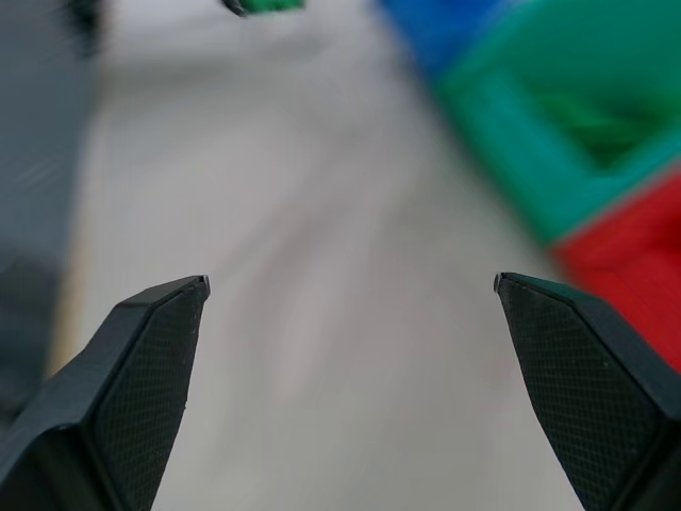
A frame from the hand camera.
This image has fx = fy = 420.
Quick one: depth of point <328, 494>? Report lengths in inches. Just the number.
5.1
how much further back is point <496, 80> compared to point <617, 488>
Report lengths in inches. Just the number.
6.1
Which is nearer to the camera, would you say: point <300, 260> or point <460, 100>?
point <300, 260>
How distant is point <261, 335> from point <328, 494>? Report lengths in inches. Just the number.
2.4
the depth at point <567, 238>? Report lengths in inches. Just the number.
6.9
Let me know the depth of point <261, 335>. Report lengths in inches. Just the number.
6.5
